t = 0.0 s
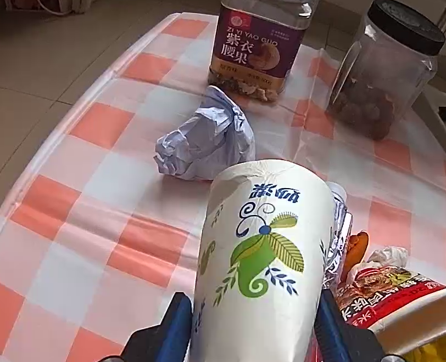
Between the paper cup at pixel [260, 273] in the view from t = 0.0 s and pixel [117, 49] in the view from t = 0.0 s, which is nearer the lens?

The paper cup at pixel [260, 273] in the view from t = 0.0 s.

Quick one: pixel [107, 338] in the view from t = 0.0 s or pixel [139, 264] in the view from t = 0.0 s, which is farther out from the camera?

Pixel [139, 264] in the view from t = 0.0 s.

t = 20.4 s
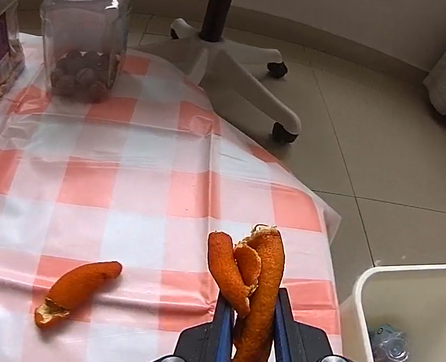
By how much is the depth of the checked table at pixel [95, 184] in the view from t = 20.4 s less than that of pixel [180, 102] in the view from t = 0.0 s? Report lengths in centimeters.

6.4 cm.

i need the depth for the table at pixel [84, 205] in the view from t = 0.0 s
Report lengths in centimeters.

29.3 cm.

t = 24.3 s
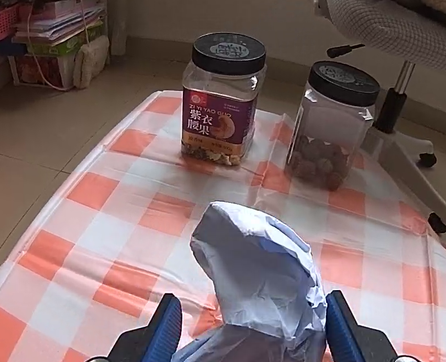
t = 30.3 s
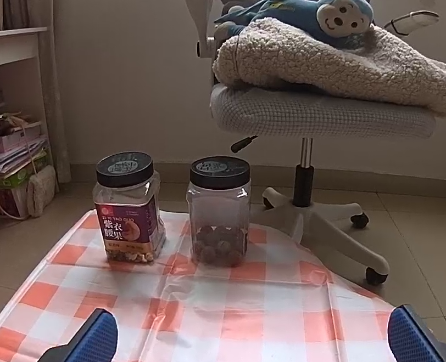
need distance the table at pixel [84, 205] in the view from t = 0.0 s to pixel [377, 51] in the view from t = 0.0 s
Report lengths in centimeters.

32.9 cm.

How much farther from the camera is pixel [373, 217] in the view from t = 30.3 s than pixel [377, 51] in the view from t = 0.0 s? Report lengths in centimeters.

86.5 cm.

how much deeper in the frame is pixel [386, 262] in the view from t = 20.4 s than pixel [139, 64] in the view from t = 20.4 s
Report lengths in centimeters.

20.3 cm.

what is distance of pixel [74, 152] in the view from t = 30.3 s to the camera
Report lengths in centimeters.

145.7 cm.

